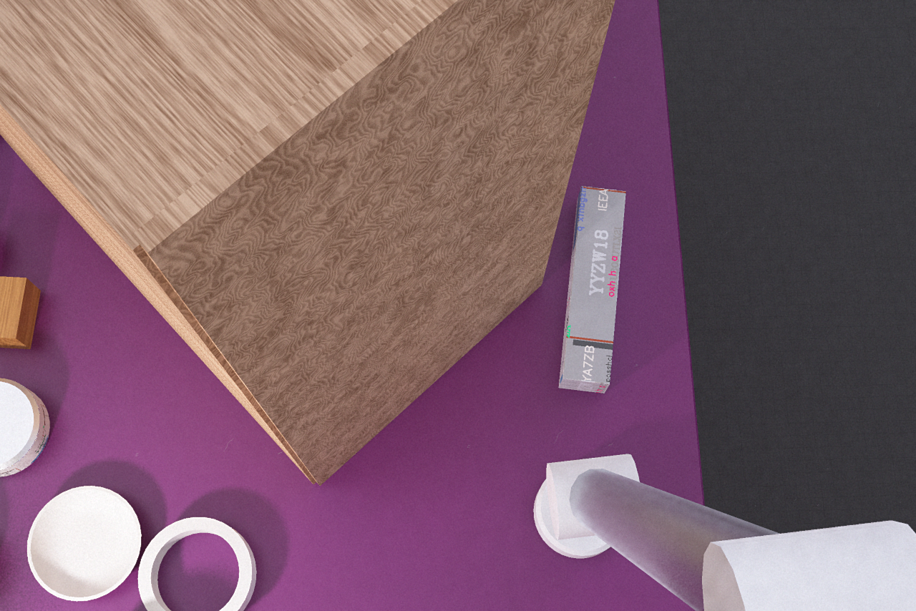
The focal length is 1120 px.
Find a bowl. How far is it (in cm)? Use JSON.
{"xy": [84, 543], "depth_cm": 99.3}
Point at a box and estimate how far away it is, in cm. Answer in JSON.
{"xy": [592, 290], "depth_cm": 103.2}
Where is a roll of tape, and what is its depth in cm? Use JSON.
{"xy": [177, 534], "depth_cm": 97.6}
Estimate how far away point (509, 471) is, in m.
1.020
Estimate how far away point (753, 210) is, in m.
1.995
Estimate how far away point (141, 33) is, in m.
0.456
